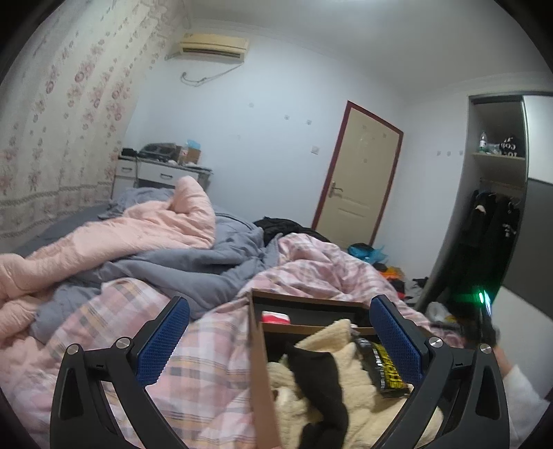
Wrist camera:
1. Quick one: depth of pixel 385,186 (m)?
2.47
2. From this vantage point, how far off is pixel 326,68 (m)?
1.95
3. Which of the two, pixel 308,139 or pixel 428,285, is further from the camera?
pixel 308,139
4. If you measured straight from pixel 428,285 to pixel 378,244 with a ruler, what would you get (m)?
1.44
